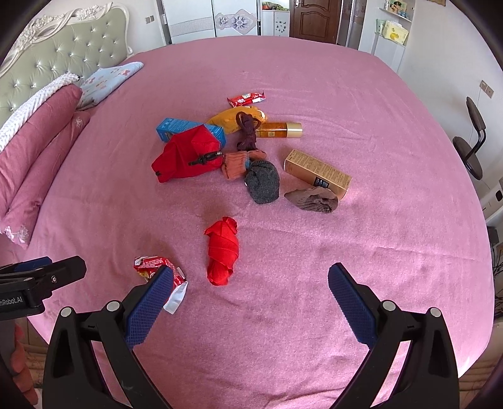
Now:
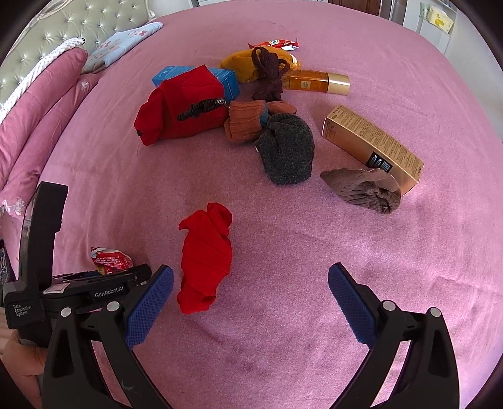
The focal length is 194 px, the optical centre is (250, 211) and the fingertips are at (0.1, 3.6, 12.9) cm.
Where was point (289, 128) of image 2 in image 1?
[264, 170]
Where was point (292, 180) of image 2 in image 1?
[268, 200]
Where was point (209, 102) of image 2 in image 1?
[211, 154]
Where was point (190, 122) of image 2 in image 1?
[197, 167]
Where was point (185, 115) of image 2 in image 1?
[194, 163]
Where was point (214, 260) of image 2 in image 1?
[232, 250]
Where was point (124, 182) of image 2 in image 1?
[146, 210]
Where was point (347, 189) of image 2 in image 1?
[301, 201]
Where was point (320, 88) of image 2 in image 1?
[281, 135]
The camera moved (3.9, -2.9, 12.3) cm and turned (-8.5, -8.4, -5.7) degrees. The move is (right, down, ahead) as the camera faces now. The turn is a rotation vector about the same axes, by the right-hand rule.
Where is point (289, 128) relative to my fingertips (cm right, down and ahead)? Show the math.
In image 1: (264, 170)
Lens distortion: too large to triangulate
Estimated depth ≈ 16.5 cm
Right of the camera ≈ 3.5 cm
Down from the camera ≈ -7.7 cm
From the fingertips = (right, down, depth) - fingertips = (3.5, -7.7, 16.5) - (0.1, 3.6, 12.9) = (3.4, -11.3, 3.6) cm
Would the fingertips close on that exact spot? no
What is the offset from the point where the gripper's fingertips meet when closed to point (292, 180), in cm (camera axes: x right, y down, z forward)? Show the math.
In image 1: (268, 200)
Lens distortion: small
With the camera's turn undone = (268, 200) rotated by (8.5, 8.4, 5.7) degrees = (300, 173)
Disparity in x = 300 - 292 = 8 px, too small to triangulate
Estimated depth ≈ 19.0 cm
Right of the camera = (x - centre x) · depth / focal length = (292 - 250) · 19.0 / 194 = 4.1 cm
Down from the camera = (y - centre y) · depth / focal length = (180 - 211) · 19.0 / 194 = -3.0 cm
From the fingertips = (right, down, depth) - fingertips = (4.1, -3.0, 19.0) - (0.1, 3.6, 12.9) = (4.0, -6.6, 6.1) cm
Would the fingertips close on that exact spot? no
